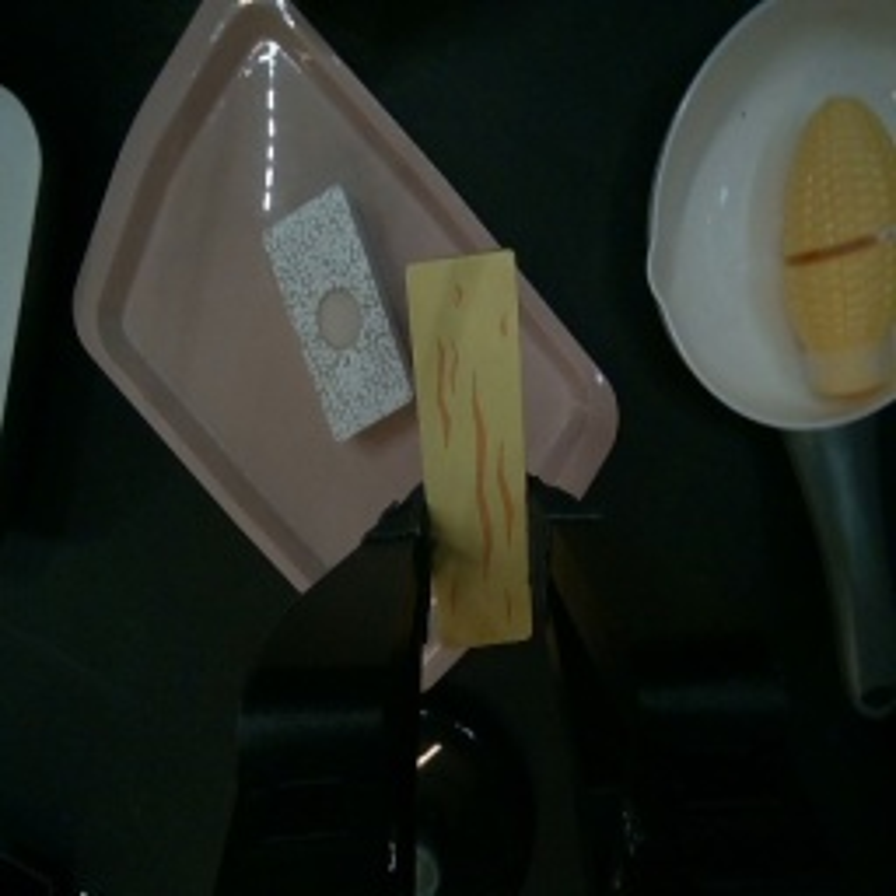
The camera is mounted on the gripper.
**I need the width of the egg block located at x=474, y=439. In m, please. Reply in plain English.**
To grasp the egg block located at x=474, y=439, the gripper must open about 0.023m.

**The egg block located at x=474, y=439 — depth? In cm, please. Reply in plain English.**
The egg block located at x=474, y=439 lies at roughly 12.4cm from the camera.

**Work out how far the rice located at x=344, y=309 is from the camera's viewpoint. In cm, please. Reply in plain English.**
The camera is separated from the rice located at x=344, y=309 by 21.6cm.

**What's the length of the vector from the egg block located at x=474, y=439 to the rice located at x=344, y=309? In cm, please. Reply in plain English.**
Going straight from the egg block located at x=474, y=439 to the rice located at x=344, y=309 covers 11.1cm.

